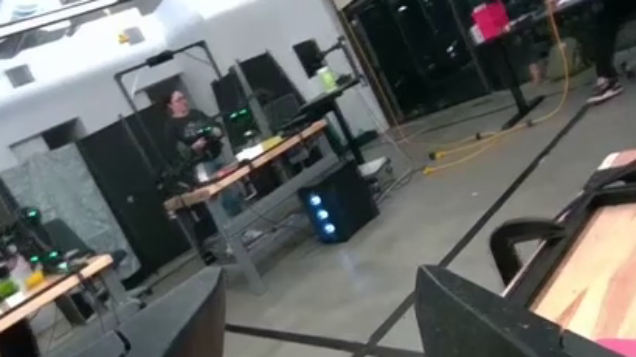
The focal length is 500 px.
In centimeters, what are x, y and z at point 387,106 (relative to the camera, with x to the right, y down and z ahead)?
(78.3, -82.6, 591.1)

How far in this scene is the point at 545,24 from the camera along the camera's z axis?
149.40 inches

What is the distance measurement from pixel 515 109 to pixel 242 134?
259.6cm

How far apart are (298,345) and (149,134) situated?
2.581 meters

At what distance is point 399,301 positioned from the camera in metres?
2.611

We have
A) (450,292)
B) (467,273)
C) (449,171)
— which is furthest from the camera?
(449,171)

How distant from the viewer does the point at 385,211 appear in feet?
13.421

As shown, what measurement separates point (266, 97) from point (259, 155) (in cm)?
51.4

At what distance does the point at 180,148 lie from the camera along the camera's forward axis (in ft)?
12.520

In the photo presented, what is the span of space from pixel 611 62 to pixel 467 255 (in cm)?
197.5

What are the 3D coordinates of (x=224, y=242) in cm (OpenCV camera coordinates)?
(-74.1, 50.6, 389.3)

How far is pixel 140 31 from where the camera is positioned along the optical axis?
16.340ft

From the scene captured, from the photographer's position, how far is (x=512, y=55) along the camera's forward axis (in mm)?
4797

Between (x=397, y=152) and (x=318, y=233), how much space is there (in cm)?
181.8

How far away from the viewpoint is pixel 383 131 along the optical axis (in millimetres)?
5786

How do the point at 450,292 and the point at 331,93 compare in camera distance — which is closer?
the point at 450,292

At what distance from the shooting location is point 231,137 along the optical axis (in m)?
3.922

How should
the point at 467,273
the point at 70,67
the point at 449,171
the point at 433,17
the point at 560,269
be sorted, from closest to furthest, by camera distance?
the point at 560,269 → the point at 467,273 → the point at 449,171 → the point at 70,67 → the point at 433,17

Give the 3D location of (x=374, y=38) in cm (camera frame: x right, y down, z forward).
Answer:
(62.1, -156.3, 574.9)

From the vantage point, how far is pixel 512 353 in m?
0.072

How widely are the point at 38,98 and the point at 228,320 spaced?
110.30 inches

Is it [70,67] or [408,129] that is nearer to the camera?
[70,67]

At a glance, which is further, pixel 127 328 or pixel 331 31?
pixel 331 31
